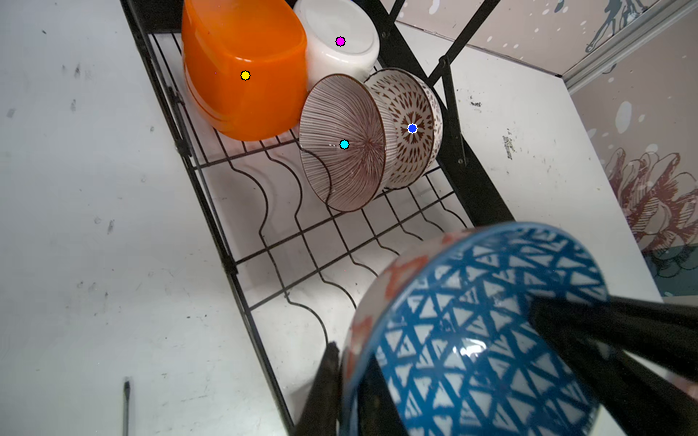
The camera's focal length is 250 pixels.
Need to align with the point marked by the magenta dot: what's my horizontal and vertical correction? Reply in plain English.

To line the gripper up with the point marked by the magenta dot, it should move 4 mm left and 123 mm up.

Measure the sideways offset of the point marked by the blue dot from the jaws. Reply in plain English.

Measured left/right from the fingertips, the point marked by the blue dot sits 64 mm right.

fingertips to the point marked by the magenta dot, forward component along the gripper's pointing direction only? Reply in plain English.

The forward distance from the fingertips along the gripper's pointing direction to the point marked by the magenta dot is 247 mm.

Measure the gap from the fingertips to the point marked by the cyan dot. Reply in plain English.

The point marked by the cyan dot sits 201 mm from the gripper's fingertips.

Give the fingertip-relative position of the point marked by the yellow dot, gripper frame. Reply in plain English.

In gripper coordinates, the offset from the fingertips to the point marked by the yellow dot is 77 mm left, 91 mm up and 156 mm forward.

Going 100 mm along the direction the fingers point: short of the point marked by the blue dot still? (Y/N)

Y

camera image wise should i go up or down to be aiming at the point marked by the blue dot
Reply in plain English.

In the wrist camera image, pointing straight at the point marked by the blue dot requires the gripper to move up.

